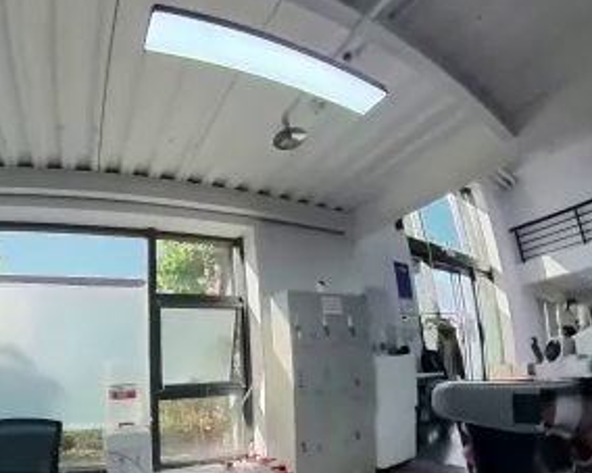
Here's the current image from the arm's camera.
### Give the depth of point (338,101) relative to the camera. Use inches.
67.1

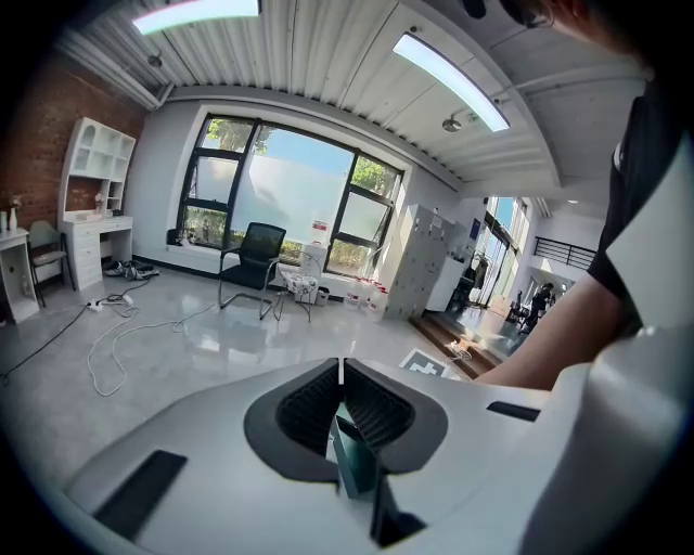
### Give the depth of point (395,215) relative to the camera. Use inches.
106.3

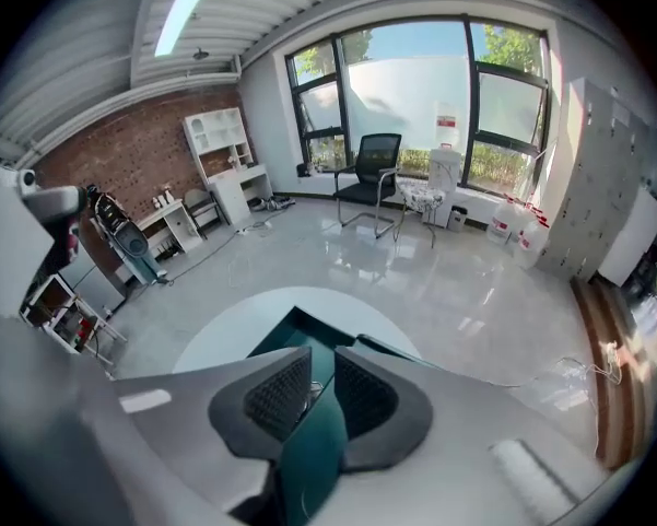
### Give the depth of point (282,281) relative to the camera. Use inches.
54.1

